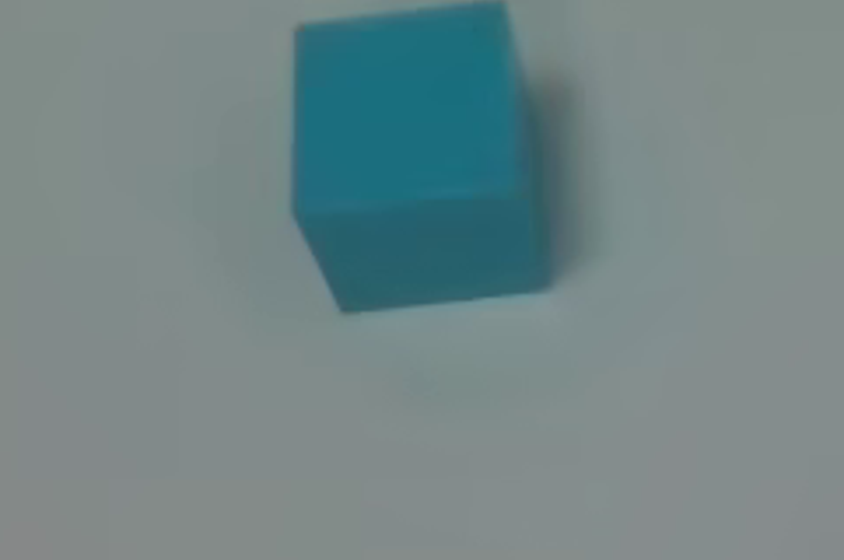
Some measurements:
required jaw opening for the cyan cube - 41 mm.
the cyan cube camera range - 372 mm.
